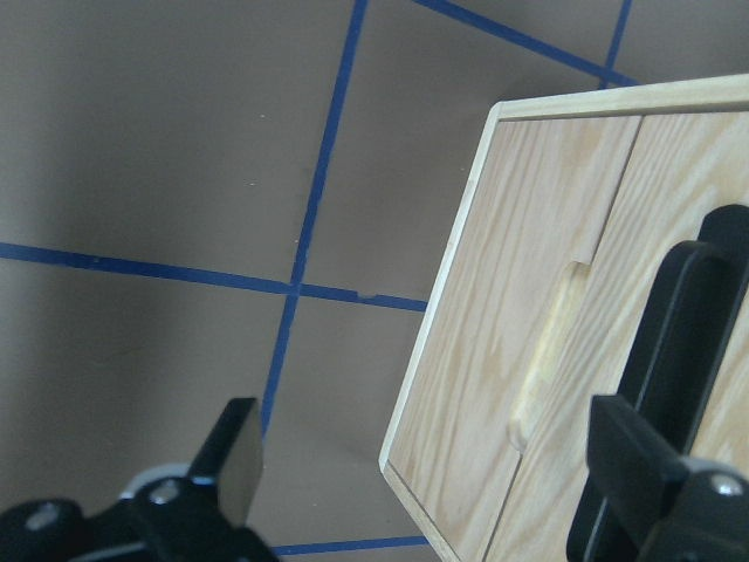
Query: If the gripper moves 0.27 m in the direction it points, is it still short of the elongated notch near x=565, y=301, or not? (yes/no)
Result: No.
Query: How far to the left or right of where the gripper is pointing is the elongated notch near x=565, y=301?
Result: Right: 96 mm.
